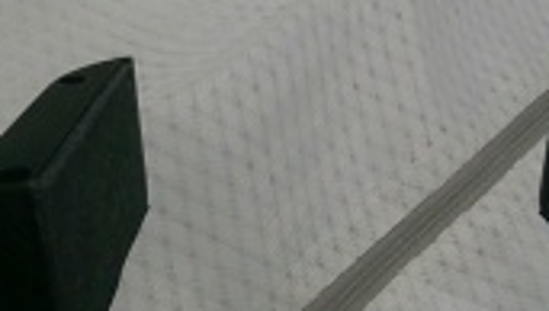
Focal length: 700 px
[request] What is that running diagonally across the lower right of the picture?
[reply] It is a long, greyish strip with ridges along its length.
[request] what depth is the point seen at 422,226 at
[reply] Around 19.5 cm.
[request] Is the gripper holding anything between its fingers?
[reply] Nothing, its fingers are apart.
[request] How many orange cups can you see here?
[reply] There are no orange cups in view.
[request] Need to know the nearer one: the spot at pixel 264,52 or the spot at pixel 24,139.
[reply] The spot at pixel 24,139.
